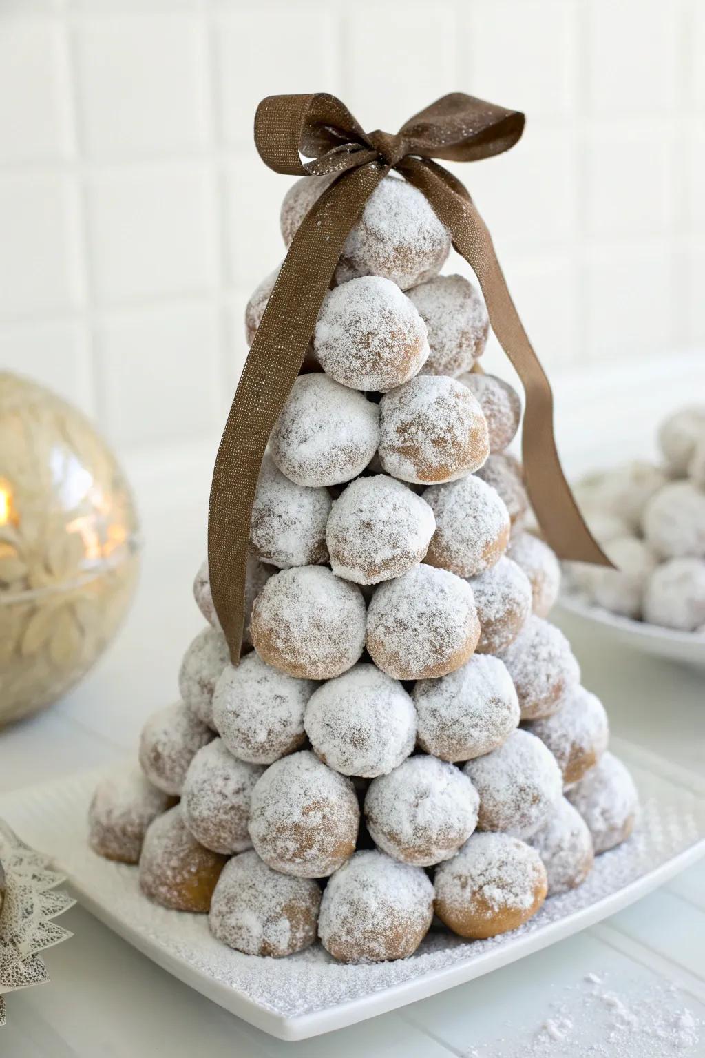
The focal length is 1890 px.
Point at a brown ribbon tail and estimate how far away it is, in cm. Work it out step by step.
Pixel: (272, 387)
Endpoints: (234, 662), (343, 175)
Span in pixels = √((343 − 234)² + (662 − 175)²) = 499 px
Real span ≈ 14.2 cm
Depth = focal length × real span / span in pixels = 1890 × 14.2 / 499 = 53.8 cm
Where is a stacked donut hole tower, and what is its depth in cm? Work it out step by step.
Pixel: (375, 653)
Endpoints: (349, 959), (423, 198)
Span in pixels = √((423 − 349)² + (959 − 198)²) = 765 px
Real span ≈ 22.1 cm
Depth = focal length × real span / span in pixels = 1890 × 22.1 / 765 = 54.6 cm
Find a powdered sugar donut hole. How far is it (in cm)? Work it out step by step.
Pixel: (303, 817)
Endpoints: (292, 753), (315, 877)
Span in pixels = √((315 − 292)² + (877 − 753)²) = 126 px
Real span ≈ 3.6 cm
Depth = focal length × real span / span in pixels = 1890 × 3.6 / 126 = 54.0 cm
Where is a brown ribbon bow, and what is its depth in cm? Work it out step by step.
Pixel: (314, 278)
Endpoints: (234, 663), (411, 118)
Span in pixels = √((411 − 234)² + (663 − 118)²) = 573 px
Real span ≈ 16.6 cm
Depth = focal length × real span / span in pixels = 1890 × 16.6 / 573 = 54.8 cm
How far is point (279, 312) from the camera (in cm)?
53.6
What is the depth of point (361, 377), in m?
0.533
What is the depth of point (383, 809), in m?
0.542
